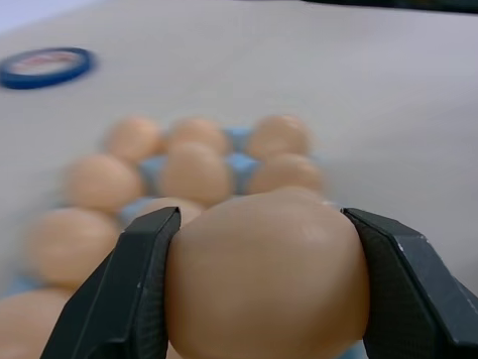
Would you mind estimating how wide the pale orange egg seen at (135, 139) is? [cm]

3.9

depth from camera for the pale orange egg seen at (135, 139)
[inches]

10.5

